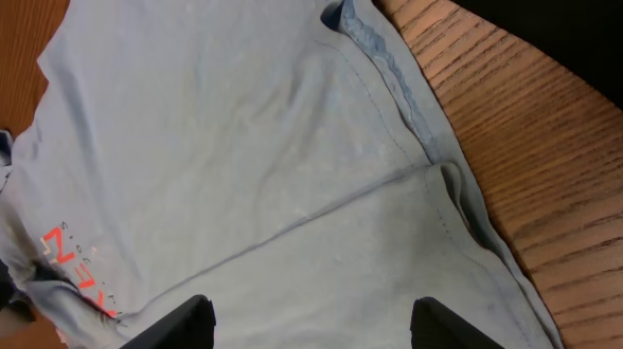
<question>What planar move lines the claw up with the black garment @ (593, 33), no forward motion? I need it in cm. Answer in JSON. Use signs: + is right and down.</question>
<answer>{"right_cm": 9.5, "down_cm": -7.1}</answer>
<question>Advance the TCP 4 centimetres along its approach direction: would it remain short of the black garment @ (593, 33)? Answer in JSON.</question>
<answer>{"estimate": true}</answer>
